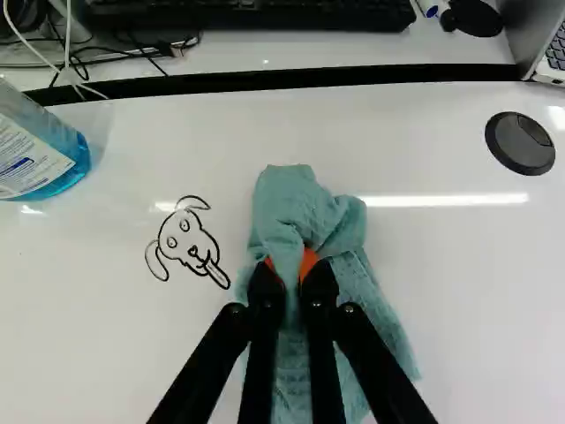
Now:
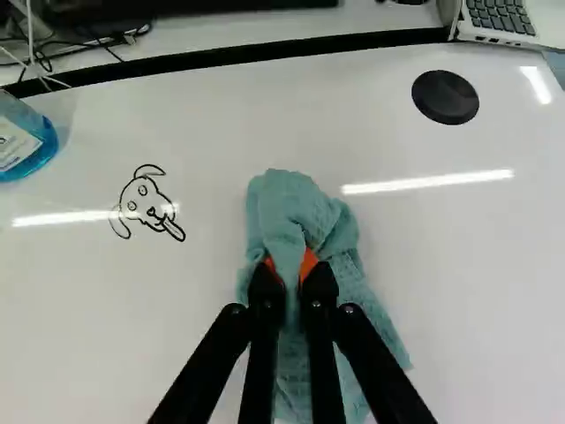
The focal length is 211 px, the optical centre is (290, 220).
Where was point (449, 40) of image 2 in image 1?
[524, 80]
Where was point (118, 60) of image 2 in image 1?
[162, 73]
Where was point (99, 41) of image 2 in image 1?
[142, 50]
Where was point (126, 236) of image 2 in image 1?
[163, 278]
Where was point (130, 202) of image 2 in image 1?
[170, 238]
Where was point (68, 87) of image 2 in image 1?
[105, 98]
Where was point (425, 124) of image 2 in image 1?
[500, 173]
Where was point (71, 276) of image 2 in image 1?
[99, 320]
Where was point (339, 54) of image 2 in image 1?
[404, 85]
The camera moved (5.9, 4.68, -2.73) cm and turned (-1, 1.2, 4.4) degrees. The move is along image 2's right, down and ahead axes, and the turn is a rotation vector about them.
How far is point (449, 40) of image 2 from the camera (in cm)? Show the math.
In image 1: (524, 80)
Lens distortion: too large to triangulate
Depth by eye ≈ 29.7 cm
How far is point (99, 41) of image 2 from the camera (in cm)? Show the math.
In image 1: (142, 50)
Lens distortion: too large to triangulate
Depth by eye ≈ 29.0 cm
